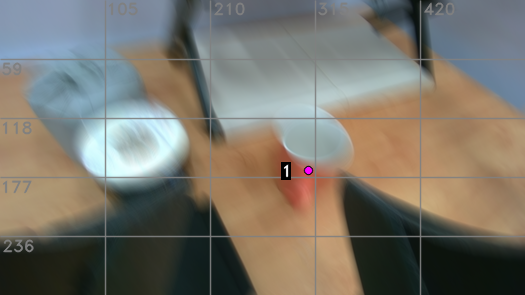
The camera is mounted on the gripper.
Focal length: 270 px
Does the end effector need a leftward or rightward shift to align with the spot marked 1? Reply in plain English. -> Horizontally, the spot marked 1 is offset from the gripper to the right.
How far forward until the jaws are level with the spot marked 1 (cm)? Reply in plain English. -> The fingertips would come level with the spot marked 1 after a forward move of 8.5 cm.
